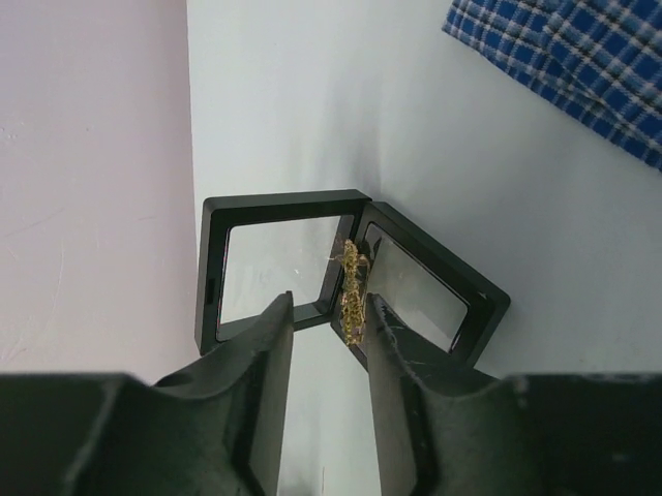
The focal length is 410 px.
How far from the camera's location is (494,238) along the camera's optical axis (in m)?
0.14

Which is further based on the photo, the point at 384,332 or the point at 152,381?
the point at 152,381

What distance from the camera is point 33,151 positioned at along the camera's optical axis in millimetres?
359

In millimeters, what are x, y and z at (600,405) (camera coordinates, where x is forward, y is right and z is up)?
(33, 22, -13)

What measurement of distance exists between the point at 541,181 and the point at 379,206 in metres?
0.07

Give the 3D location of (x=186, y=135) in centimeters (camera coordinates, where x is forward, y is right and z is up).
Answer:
(43.0, -15.8, 12.3)

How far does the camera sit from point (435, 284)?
16.0 centimetres

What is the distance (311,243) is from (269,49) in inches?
5.26

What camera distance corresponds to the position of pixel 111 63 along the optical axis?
0.38 metres

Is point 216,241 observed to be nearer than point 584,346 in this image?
No

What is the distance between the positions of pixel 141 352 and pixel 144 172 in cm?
20.7

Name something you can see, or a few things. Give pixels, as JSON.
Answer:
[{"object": "small gold twig-like brooch", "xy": [352, 290]}]

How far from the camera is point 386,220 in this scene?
6.60 inches

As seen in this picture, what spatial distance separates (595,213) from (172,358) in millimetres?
484

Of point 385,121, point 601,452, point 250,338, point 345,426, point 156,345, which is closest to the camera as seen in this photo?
point 601,452

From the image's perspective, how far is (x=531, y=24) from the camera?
0.349 feet

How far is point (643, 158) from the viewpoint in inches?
3.63

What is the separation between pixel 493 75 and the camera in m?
0.13
